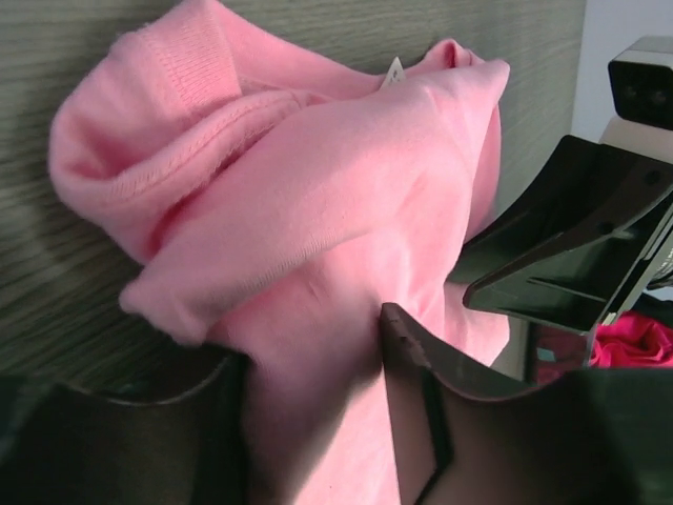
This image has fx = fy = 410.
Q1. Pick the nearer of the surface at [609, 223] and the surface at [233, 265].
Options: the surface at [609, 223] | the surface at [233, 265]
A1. the surface at [233, 265]

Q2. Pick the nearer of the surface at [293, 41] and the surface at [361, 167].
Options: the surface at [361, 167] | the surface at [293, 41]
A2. the surface at [361, 167]

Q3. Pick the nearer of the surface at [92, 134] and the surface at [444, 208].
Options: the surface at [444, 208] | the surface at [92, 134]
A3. the surface at [92, 134]

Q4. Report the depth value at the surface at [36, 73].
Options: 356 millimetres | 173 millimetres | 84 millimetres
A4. 84 millimetres

